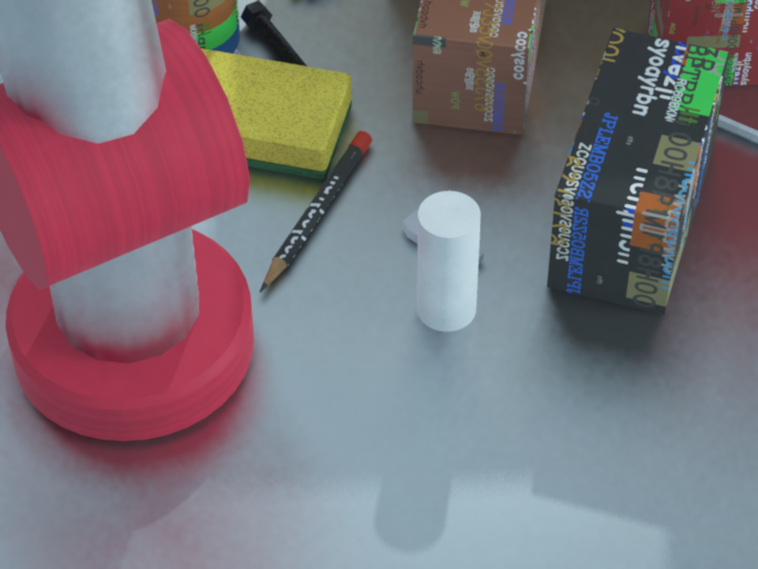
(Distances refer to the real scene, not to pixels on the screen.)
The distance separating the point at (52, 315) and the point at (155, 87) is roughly 0.183 m.
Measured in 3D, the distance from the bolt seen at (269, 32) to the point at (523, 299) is 0.249 m.
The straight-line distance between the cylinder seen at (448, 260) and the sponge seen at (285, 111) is 0.171 m.
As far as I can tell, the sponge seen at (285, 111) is 1.219 m from the camera.
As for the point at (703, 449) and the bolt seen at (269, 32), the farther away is the bolt seen at (269, 32).
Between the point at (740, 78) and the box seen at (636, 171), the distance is 0.177 m.
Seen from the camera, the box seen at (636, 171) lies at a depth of 1.118 m.
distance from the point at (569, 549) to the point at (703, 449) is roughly 0.095 m
